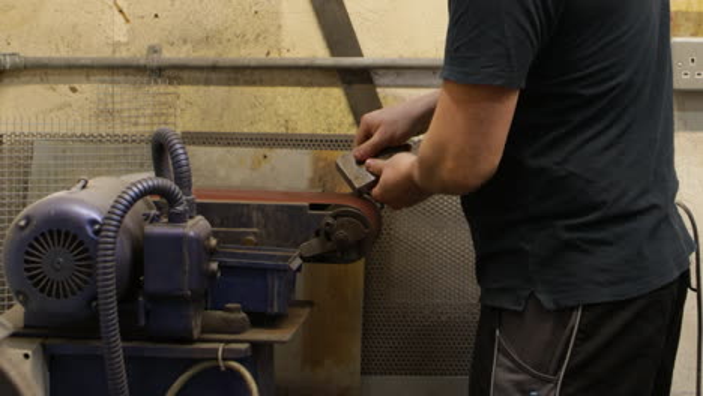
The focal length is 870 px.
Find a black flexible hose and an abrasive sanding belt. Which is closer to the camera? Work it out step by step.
Black flexible hose: pixel (173, 162), depth ≈ 119.9 cm
Abrasive sanding belt: pixel (295, 200), depth ≈ 138.9 cm
Comparison: 119.9 < 138.9
Closer to the camera: black flexible hose
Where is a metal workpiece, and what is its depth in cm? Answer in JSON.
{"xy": [361, 171], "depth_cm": 130.0}
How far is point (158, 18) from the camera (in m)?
1.662
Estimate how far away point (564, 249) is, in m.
1.078
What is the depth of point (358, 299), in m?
1.617
